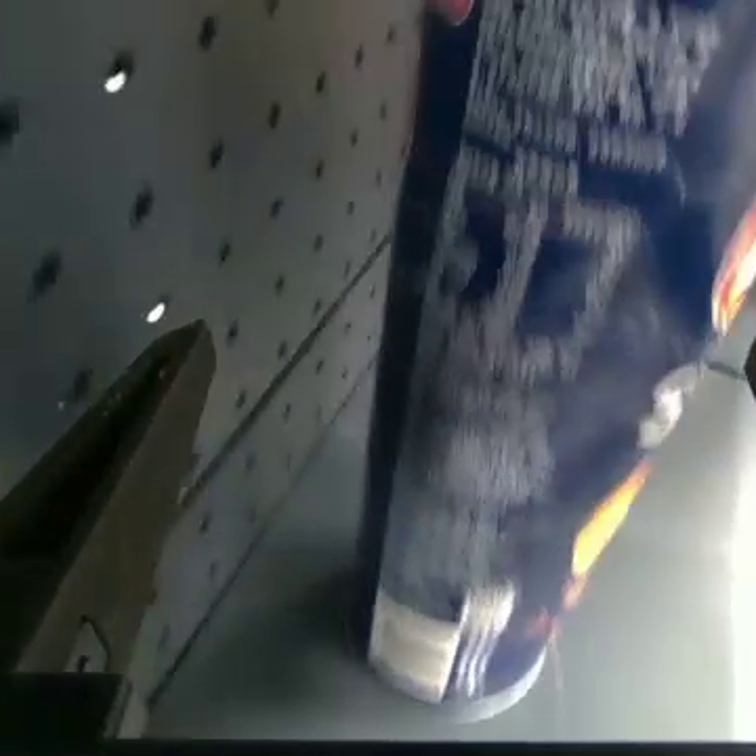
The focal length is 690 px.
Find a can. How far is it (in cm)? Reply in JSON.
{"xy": [620, 114], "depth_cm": 9.0}
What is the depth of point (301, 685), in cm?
21.3
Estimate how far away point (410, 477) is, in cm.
14.6
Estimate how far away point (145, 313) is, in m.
0.145
